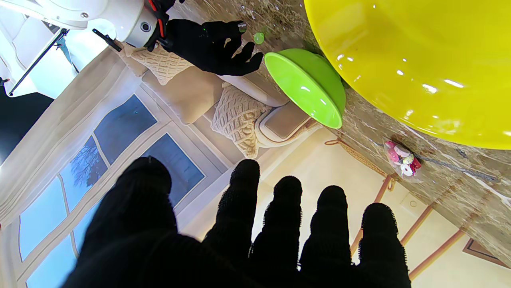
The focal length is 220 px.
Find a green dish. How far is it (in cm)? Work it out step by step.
Location: (302, 72)
Edge pixels: (282, 51), (342, 116)
Size in pixels = sqrt((342 - 282)^2 + (116 - 51)^2) = 88 px
Physical size ≈ 11.0 cm
Distance from the camera = focal length * physical size / size in pixels = 220 * 11.0 / 88 = 27.5 cm
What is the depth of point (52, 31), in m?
1.48
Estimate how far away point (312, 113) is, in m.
0.36
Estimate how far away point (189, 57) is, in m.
0.35
